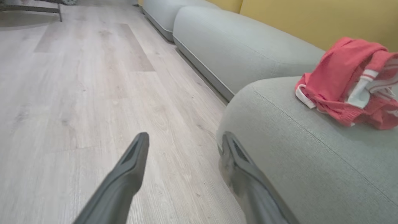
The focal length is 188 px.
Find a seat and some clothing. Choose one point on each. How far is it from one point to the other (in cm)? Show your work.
Seat: at (311, 166), depth ≈ 36.8 cm
Clothing: at (353, 83), depth ≈ 35.7 cm
Gap across the image ≈ 18.5 cm
Depth gap = 36.8 − 35.7 = 1.1 cm
Straight-line distance = √(gap across the image² + depth gap²) = √(18.5² + 1.1²) = 18.5 cm
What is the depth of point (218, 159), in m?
0.744
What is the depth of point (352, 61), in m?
0.349
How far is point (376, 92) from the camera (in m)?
0.359
